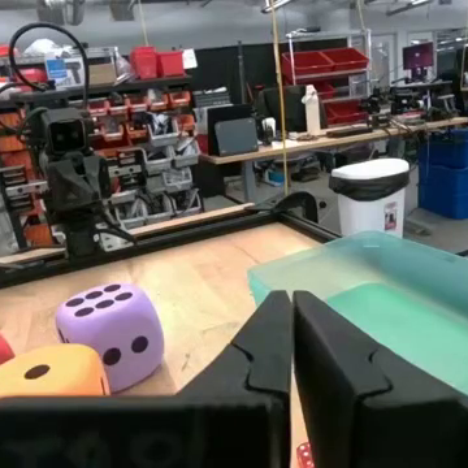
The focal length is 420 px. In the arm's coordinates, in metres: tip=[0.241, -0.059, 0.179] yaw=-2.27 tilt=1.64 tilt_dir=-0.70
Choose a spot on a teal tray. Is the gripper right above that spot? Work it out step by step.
Teal tray: at (440, 312)
Where the gripper would land: below the image
Offset right in the image ≈ 0.171 m
Offset up in the image ≈ 0.307 m
Image right, in the arm's axes = (cos(yaw), sin(yaw)) = (cos(-2.27), sin(-2.27)) = (-0.644, -0.765)
Image up, in the arm's axes = (-sin(yaw), cos(yaw)) = (0.765, -0.644)
Move = offset right × image right + offset up × image up = 0.171 × (-0.644, -0.765) + 0.307 × (0.765, -0.644) = (0.125, -0.329) m
New position = tip + move = (0.241, -0.059) + (0.125, -0.329) = (0.366, -0.388) m
Distance to move = √(0.125² + (-0.329)²) = 0.352 m
Lined up (within 0.02 m)? 0.352 ≥ 0.02, so no
